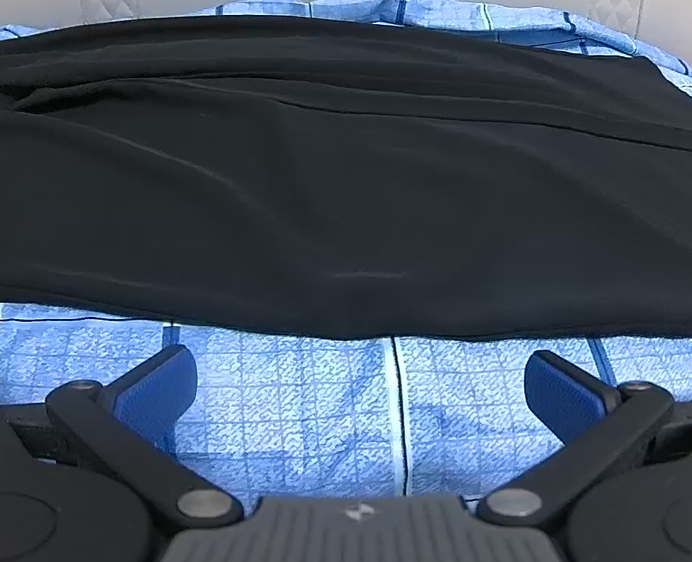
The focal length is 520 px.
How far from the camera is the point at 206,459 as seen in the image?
8.31 inches

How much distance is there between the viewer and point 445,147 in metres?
0.33

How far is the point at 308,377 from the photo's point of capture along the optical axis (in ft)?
0.77

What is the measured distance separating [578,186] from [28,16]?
2.234 ft

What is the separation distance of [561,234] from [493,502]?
0.25 metres

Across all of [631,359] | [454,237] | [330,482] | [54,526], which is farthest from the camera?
[454,237]

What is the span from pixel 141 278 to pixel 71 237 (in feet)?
0.18

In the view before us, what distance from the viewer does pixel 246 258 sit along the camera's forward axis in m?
0.27

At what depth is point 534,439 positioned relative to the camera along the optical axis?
22.2 centimetres

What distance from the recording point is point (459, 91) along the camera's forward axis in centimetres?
38.0

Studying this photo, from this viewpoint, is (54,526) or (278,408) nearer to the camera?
(54,526)

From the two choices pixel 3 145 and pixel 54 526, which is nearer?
pixel 54 526

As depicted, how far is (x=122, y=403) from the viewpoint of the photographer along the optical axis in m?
0.09

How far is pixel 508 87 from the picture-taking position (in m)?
0.38

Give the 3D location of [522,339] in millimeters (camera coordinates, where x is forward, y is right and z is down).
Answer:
(250, 86, 30)

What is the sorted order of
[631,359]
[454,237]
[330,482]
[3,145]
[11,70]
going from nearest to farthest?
[330,482], [631,359], [454,237], [3,145], [11,70]

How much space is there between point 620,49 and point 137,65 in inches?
21.73

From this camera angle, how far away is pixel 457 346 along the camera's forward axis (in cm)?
24.6

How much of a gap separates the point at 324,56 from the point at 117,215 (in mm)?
215

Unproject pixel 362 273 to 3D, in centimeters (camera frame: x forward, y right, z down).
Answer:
(26.3, 0.8, -0.4)

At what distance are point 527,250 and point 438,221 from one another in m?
0.05

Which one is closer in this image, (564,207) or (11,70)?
(564,207)

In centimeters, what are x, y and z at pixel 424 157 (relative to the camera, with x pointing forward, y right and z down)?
(32.2, 4.9, -7.6)
